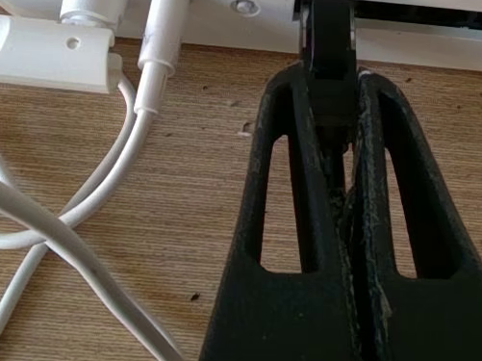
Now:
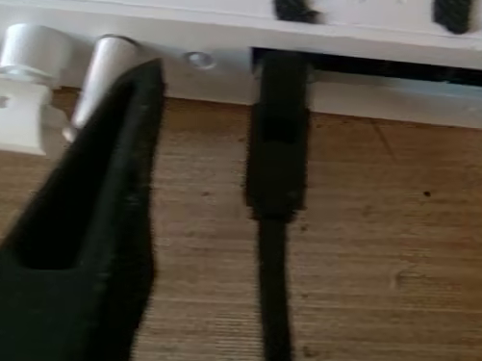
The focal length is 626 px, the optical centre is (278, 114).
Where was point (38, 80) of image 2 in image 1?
[101, 24]
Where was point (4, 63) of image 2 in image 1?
[67, 8]
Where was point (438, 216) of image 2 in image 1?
[457, 149]
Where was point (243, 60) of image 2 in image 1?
[286, 7]
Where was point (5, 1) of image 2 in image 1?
out of view
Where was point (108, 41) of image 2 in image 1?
out of view
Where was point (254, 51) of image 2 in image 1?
out of view
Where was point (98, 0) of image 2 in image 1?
out of view
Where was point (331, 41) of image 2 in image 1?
out of view
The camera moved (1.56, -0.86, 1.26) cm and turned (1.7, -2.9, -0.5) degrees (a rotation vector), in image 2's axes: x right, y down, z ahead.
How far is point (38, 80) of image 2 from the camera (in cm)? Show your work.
In image 1: (101, 24)
Lens distortion: small
Without the rotation = (101, 24) rotated by (-1.7, 2.9, 0.5) degrees = (136, 43)
Disparity in x = 136 − 38 = 98 px
Pixels from centre = 136 − 278 = -142 px
Depth = (focal length × move right − pixels from centre × move ahead) / disparity = (626 × 1.56 − (-142) × 1.26) / 98 = (976.56 − (-178.92)) / 98 = 1155.48 / 98 = 11.8 cm
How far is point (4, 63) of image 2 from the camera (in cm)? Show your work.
In image 1: (67, 8)
Lens distortion: small
Without the rotation = (67, 8) rotated by (-1.7, 2.9, 0.5) degrees = (103, 27)
Disparity in x = 103 − 4 = 99 px
Pixels from centre = 103 − 278 = -175 px
Depth = (focal length × move right − pixels from centre × move ahead) / disparity = (626 × 1.56 − (-175) × 1.26) / 99 = (976.56 − (-220.5)) / 99 = 1197.06 / 99 = 12.1 cm
